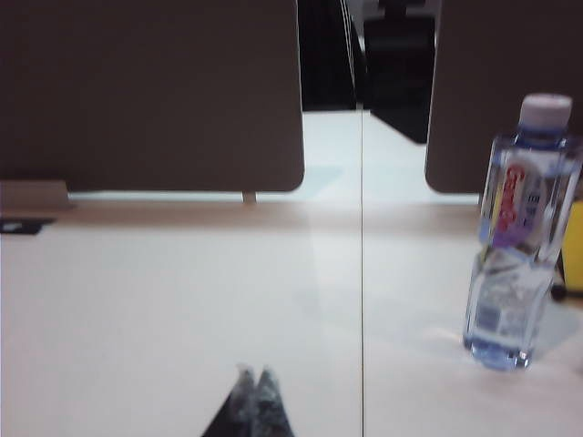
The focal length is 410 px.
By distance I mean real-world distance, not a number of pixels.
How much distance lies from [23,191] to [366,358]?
0.675m

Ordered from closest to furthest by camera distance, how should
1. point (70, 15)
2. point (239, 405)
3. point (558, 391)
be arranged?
1. point (239, 405)
2. point (558, 391)
3. point (70, 15)

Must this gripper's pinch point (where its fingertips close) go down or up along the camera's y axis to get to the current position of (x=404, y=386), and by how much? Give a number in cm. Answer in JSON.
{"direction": "down", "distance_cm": 11.2}

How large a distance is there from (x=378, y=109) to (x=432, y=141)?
76.7cm

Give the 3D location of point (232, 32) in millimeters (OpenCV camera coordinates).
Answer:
(-91, -263, 592)

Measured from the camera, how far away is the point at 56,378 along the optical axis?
394mm

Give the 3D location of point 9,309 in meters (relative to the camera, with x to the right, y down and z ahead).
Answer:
(-0.342, 0.110, 0.494)

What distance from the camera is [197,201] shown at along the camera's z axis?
759 mm

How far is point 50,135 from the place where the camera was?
0.702m

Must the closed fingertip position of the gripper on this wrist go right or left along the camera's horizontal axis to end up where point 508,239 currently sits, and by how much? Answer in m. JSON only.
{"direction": "right", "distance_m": 0.175}

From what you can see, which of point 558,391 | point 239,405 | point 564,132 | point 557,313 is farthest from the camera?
point 557,313

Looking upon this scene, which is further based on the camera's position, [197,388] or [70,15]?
[70,15]

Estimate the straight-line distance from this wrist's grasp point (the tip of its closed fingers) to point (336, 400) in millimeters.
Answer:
292

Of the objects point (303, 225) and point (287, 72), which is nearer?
point (287, 72)

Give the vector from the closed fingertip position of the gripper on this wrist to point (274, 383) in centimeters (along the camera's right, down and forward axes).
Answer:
(-1.1, 11.4, 28.1)

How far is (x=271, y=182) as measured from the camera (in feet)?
2.321

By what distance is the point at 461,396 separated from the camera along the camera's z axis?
13.96 inches

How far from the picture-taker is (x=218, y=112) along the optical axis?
2.141 ft

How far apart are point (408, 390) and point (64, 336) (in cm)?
35.8

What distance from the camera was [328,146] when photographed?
1.043m

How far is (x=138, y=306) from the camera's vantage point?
488mm

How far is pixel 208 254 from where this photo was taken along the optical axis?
587 mm

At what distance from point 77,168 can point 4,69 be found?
185mm

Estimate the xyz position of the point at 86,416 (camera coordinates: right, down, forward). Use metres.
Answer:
(-0.179, 0.170, 0.354)

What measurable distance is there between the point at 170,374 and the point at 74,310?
0.174m

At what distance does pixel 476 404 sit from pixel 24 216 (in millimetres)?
758

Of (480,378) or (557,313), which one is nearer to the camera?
(480,378)
